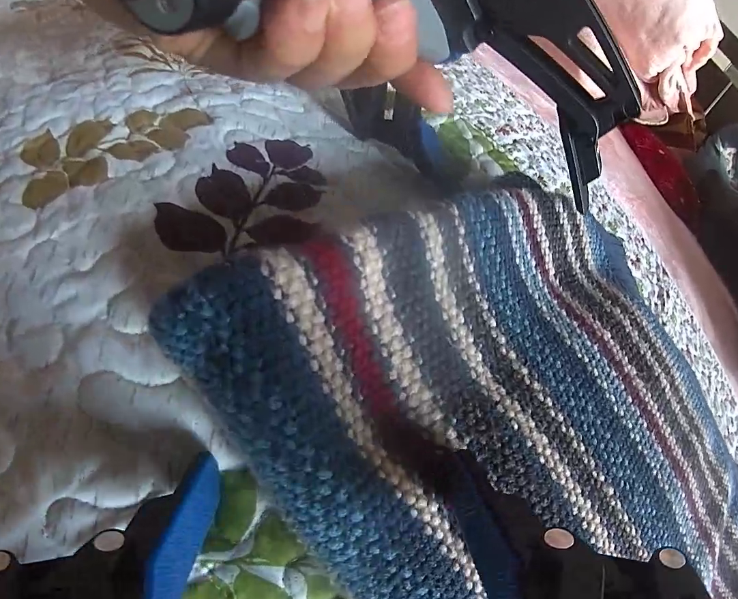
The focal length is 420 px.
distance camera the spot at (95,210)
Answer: 0.133 meters
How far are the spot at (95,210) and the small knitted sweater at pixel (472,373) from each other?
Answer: 0.158 meters
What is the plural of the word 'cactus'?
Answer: Cacti or cactuses.
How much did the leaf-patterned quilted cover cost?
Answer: I can't tell its price.
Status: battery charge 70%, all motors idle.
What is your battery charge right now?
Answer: My battery charge is at 70%.
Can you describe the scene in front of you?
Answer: A striped knitted item in blue, cream, grey and red lies on a pale quilted cover with a leaf pattern. A hand is holding a black and grey gripper-like tool near the top, and blue-tipped gripper jaws show at the bottom. Pink fabric and some darker things are visible off to the right.
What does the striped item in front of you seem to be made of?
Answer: It seems to be made of knitted yarn.
